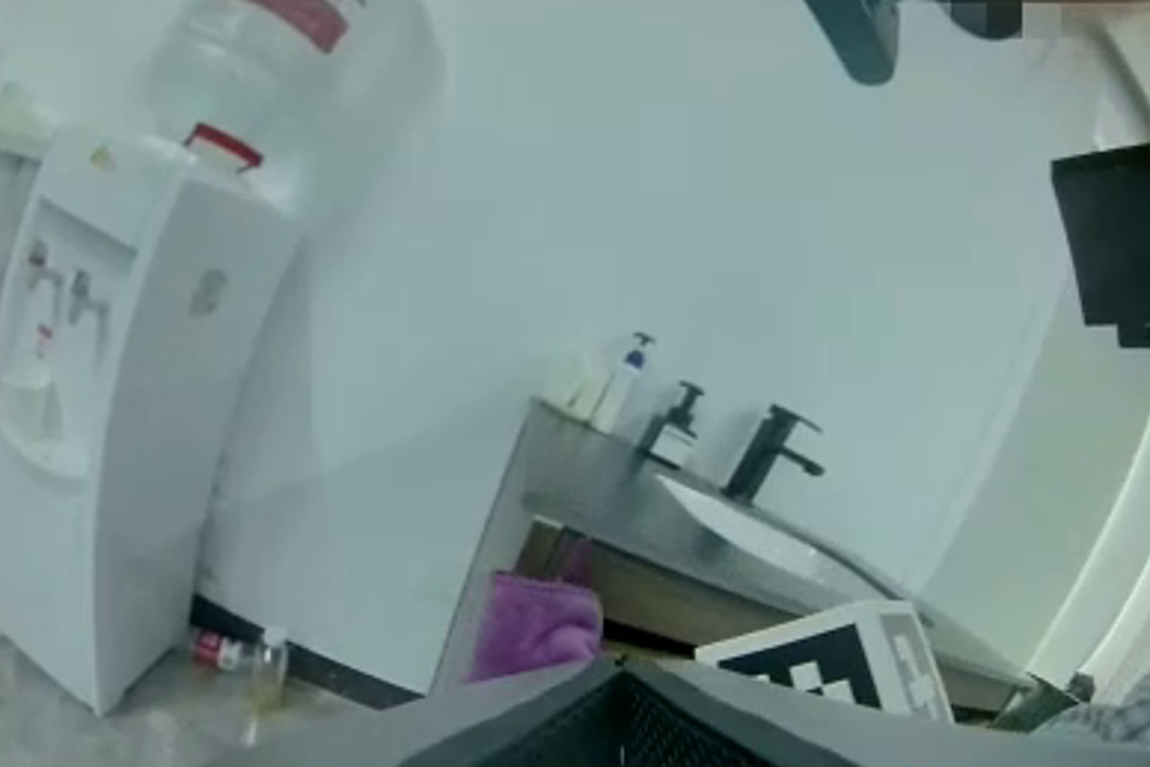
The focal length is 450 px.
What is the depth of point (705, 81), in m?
0.672
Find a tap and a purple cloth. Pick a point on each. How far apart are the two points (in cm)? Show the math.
Tap: pixel (774, 435), depth ≈ 76.6 cm
Purple cloth: pixel (536, 622), depth ≈ 23.6 cm
Offset in the image plane ≈ 34.8 cm
Depth offset = 76.6 - 23.6 = 53.0 cm
Straight-line distance = √(offset in the image plane² + depth offset²) = √(34.8² + 53.0²) = 63.4 cm
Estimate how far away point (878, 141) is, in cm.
74.2
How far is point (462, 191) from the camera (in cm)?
65.7
